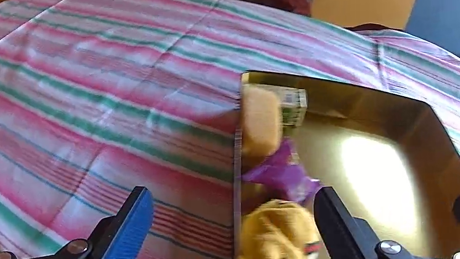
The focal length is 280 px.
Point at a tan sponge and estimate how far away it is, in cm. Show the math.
Pixel: (261, 125)
Opposite edges: (240, 126), (282, 126)
Span in pixels = 282 - 240 = 42 px
True span: about 3.8 cm
Depth = focal length * true span / span in pixels = 280 * 3.8 / 42 = 25.3 cm
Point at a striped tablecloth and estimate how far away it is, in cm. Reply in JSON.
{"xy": [80, 79], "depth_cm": 33.7}
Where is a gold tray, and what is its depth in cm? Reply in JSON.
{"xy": [427, 145], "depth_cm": 32.0}
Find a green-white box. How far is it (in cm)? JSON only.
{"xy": [296, 109], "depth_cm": 29.7}
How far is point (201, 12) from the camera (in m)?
0.51
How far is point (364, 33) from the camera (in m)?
0.60
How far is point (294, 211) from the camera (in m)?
0.19
